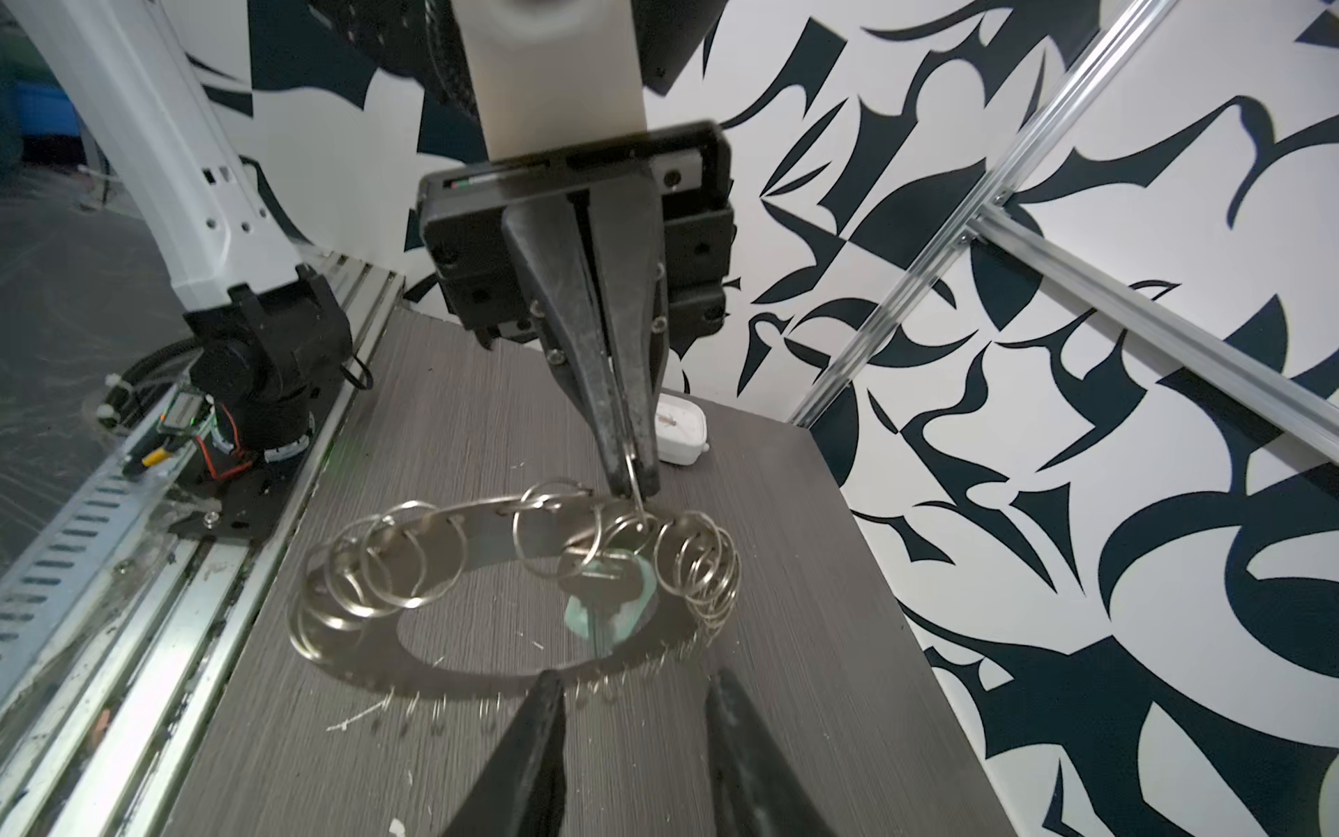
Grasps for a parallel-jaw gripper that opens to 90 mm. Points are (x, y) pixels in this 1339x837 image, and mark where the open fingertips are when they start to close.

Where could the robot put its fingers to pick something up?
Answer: [[456, 724], [465, 656]]

